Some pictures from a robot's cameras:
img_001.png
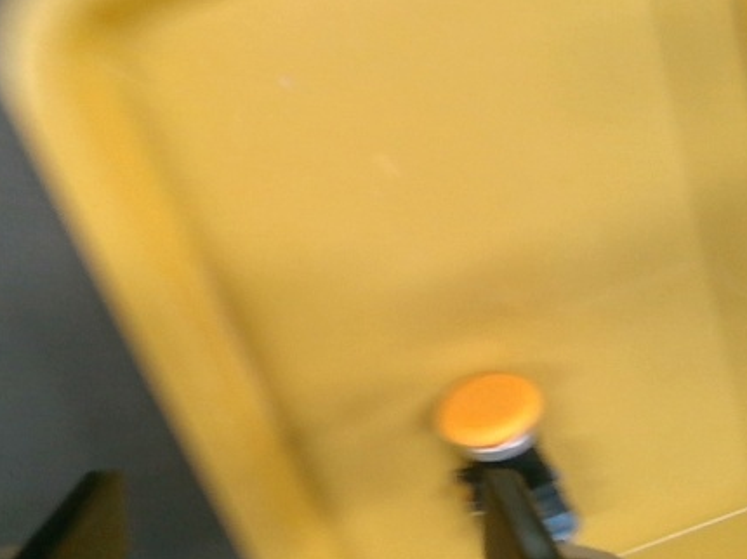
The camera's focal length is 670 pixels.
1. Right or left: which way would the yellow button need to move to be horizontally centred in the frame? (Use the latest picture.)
left
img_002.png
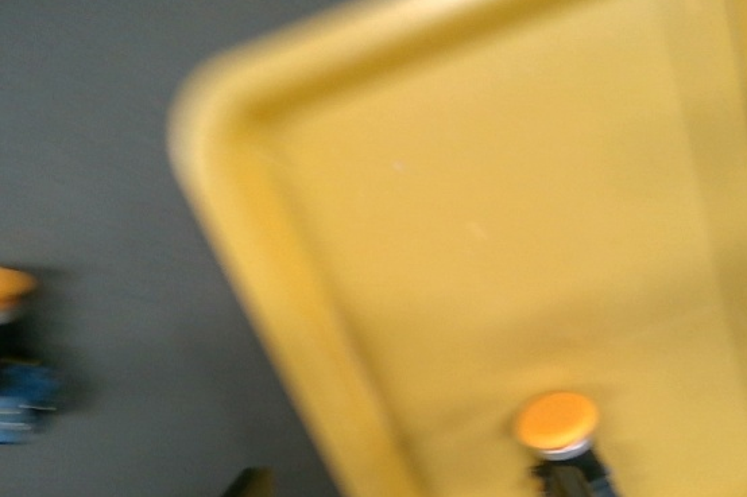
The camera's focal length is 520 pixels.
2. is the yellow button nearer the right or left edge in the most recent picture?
right
